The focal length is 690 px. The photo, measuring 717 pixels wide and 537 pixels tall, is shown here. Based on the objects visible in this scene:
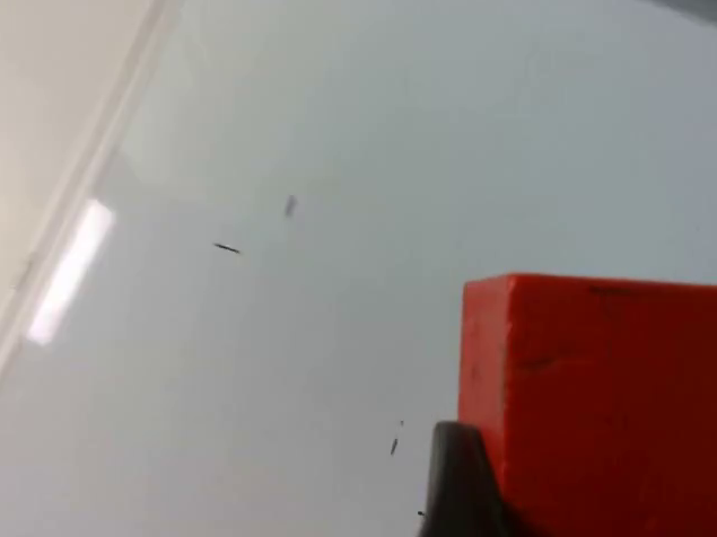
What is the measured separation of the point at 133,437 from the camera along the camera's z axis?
328 millimetres

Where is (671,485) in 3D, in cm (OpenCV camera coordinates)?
(4.0, 2.8, 8.7)

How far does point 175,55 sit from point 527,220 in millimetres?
202

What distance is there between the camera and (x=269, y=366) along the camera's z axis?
1.095ft

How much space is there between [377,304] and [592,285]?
0.249m

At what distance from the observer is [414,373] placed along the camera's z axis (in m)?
0.332

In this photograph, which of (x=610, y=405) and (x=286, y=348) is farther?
(x=286, y=348)

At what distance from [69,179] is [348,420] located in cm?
18.7

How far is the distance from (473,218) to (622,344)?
0.263 meters

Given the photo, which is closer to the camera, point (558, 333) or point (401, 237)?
point (558, 333)

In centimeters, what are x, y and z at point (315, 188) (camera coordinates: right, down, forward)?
(-2.2, -4.1, 35.2)

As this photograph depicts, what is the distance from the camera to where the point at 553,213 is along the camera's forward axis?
0.349 meters

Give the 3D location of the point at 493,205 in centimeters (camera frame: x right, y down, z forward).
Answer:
(6.9, -3.2, 35.0)

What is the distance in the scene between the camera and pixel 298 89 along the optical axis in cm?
36.3

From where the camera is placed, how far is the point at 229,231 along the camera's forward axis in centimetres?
34.8

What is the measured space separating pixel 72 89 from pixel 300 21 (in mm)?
125

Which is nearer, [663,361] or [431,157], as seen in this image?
[663,361]

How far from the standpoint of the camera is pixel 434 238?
346 millimetres

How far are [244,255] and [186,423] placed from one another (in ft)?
0.283

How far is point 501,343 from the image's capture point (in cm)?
9.3

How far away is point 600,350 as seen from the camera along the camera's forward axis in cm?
8.9
